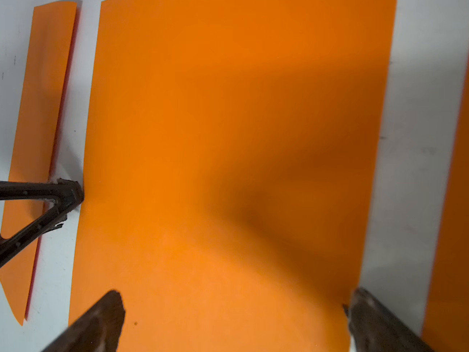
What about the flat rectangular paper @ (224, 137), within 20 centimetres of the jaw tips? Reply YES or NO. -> YES
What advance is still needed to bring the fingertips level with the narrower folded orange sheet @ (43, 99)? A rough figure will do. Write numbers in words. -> eighteen centimetres
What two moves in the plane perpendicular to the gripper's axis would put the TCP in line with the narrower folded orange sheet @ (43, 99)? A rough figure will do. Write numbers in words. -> left: nineteen centimetres and up: three centimetres
